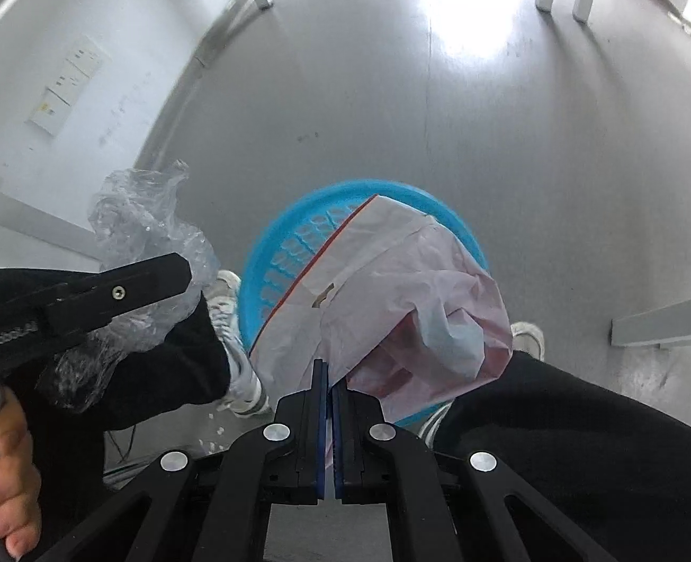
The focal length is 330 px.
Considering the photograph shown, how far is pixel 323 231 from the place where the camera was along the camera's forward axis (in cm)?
42.0

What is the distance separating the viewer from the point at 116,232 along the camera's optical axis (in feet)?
0.418

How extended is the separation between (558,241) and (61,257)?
928 mm

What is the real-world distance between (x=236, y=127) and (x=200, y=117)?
6.15 inches

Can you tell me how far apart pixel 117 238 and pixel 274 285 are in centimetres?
27.1

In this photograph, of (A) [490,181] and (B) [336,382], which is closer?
(B) [336,382]

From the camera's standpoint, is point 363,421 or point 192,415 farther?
point 192,415

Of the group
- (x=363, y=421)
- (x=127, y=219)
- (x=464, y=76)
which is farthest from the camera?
(x=464, y=76)

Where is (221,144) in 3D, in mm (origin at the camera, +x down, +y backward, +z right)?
(-351, -738, -310)

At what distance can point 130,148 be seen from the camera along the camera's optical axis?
0.677 m

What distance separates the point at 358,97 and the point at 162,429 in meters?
0.896

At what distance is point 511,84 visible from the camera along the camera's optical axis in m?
0.619

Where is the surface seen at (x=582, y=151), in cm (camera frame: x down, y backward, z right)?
(-29.5, -54.9, 53.7)

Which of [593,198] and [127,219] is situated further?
[593,198]

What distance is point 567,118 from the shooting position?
22.50 inches

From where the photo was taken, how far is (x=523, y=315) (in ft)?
1.691

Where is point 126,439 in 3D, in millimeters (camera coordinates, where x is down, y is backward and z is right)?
(395, -610, -545)

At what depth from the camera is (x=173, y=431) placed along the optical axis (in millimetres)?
592

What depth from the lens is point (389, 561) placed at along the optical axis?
449 millimetres

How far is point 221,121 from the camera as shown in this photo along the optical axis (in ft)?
2.501

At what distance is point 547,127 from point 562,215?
0.734 ft

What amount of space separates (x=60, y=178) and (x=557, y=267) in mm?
1049

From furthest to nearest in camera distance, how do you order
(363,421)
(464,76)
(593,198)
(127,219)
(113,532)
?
(464,76)
(593,198)
(127,219)
(363,421)
(113,532)
